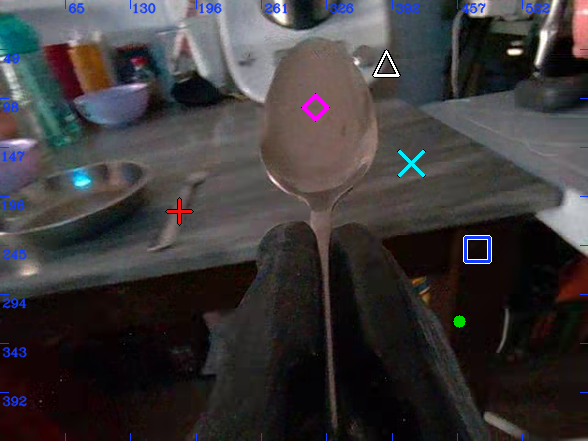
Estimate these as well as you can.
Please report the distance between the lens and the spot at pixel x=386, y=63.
~609 millimeters
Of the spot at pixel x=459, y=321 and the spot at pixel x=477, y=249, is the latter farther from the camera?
no
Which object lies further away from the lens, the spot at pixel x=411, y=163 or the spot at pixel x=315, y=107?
the spot at pixel x=411, y=163
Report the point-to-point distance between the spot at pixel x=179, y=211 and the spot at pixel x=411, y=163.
~251 millimeters
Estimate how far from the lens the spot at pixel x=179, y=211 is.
~377 millimeters
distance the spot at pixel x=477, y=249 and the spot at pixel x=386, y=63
~409 millimeters
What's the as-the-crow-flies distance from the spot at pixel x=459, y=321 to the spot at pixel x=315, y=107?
~330 millimeters
